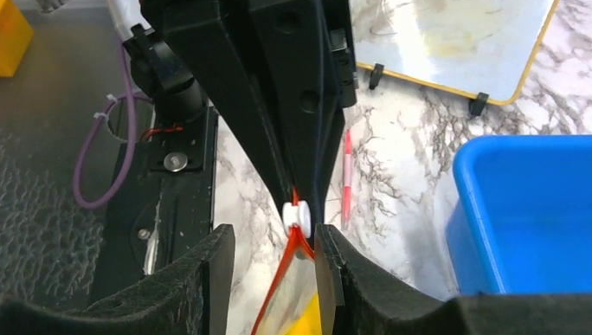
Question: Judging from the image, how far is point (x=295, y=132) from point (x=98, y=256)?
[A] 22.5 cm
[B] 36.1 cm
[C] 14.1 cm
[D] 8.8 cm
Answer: B

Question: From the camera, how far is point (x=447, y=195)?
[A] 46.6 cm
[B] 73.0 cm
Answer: A

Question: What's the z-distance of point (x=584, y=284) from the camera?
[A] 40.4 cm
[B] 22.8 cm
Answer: A

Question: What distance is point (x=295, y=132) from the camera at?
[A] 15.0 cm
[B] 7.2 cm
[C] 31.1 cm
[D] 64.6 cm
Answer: A

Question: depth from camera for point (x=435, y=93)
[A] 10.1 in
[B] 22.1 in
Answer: B

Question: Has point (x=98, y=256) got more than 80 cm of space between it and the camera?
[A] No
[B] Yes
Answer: A

